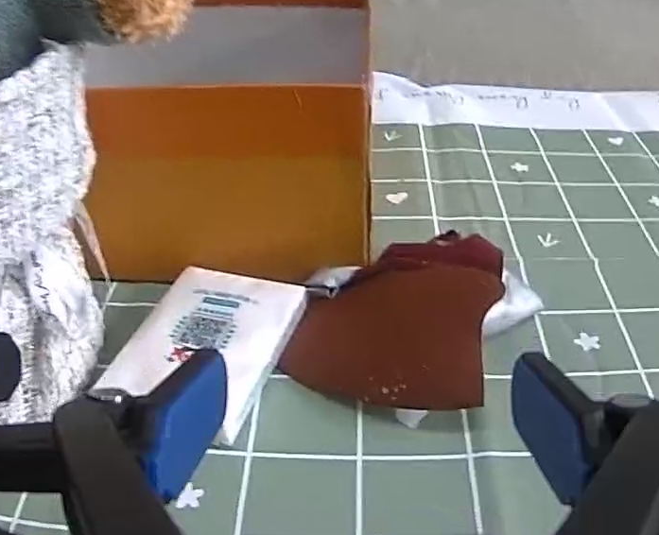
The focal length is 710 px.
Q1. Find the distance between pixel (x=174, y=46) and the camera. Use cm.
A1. Close to 52.2 cm.

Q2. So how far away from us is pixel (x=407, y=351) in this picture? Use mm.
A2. About 317 mm.

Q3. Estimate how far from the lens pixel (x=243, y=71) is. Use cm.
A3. I'd say 53.0 cm.

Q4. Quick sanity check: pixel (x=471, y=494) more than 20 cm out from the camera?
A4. yes

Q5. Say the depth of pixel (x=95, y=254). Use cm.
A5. 37.6 cm or so.

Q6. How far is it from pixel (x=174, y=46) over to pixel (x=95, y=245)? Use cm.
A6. Estimated: 21.8 cm.

